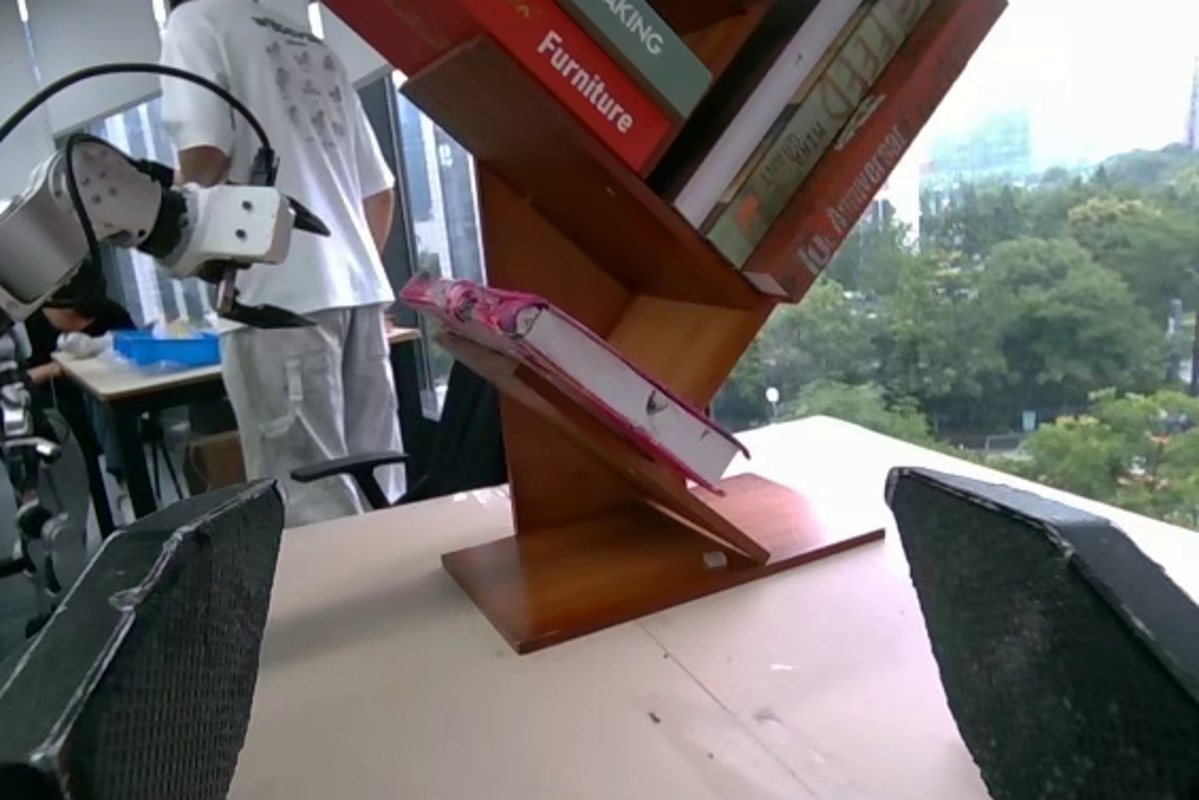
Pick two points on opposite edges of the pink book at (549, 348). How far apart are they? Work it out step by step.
Physical size ≈ 20.9 cm
Edges: (437, 278), (731, 461)
Size in pixels = sqrt((731 - 437)^2 + (461 - 278)^2) = 346 px
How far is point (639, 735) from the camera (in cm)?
41.7
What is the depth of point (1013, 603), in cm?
7.6
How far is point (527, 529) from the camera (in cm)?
67.5
